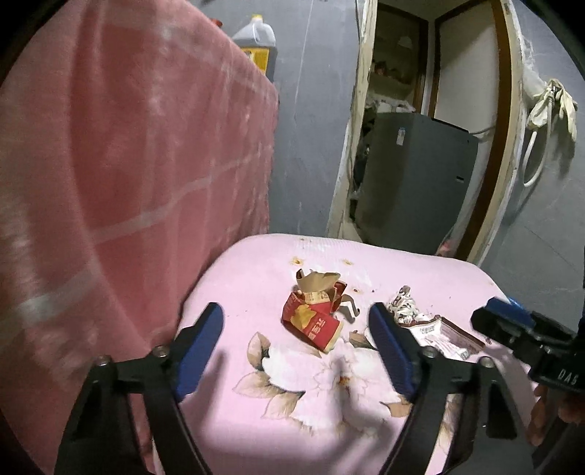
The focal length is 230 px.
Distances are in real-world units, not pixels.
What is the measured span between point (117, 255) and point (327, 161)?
0.621m

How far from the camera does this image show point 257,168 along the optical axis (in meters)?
0.391

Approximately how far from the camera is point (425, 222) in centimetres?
108.6

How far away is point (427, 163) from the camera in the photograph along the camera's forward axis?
917 millimetres

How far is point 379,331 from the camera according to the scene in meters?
0.096

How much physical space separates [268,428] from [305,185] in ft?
2.067

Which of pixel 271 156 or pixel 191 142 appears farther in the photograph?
pixel 271 156

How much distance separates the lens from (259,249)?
0.901ft

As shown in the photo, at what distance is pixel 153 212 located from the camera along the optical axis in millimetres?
113

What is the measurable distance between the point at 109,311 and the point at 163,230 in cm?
7.2

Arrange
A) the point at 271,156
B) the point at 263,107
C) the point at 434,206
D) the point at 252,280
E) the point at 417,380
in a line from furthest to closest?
the point at 434,206 > the point at 271,156 > the point at 263,107 > the point at 252,280 > the point at 417,380

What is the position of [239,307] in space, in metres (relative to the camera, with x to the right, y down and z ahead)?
(-0.048, 0.054, 0.189)

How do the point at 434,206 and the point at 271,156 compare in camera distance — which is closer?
the point at 271,156

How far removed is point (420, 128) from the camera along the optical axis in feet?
2.717

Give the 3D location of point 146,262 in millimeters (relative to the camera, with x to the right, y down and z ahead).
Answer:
(-91, 10, 117)

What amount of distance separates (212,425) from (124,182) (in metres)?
0.143

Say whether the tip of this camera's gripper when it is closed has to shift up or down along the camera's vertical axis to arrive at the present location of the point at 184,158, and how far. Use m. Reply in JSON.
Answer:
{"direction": "up", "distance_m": 0.095}

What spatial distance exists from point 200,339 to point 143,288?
0.219 feet

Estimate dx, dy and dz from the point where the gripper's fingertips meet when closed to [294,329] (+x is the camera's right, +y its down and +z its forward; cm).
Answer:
(0.1, 3.2, 4.2)

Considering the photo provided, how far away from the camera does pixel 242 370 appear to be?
136 mm

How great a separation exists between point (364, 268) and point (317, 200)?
1.459 feet

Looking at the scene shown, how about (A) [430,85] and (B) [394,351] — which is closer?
(B) [394,351]

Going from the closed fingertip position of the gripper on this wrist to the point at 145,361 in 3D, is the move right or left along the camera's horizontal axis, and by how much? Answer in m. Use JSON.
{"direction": "left", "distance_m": 0.055}

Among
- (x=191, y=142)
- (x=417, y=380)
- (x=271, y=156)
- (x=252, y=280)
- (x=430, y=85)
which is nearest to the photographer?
(x=417, y=380)

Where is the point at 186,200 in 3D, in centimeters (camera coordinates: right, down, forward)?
(-8.4, -3.6, 15.9)

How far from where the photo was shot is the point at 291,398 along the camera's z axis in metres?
0.123

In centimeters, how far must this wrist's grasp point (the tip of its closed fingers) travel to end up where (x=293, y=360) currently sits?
5.1
